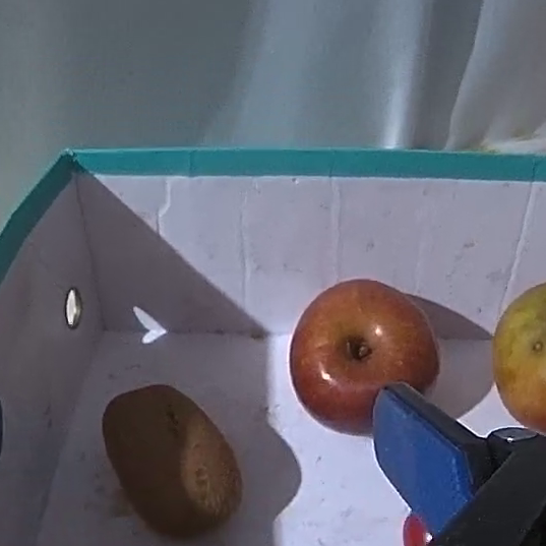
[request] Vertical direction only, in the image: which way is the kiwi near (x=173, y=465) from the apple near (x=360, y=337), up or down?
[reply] down
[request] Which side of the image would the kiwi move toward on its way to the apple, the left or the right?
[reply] right
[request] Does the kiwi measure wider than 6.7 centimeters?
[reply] nope
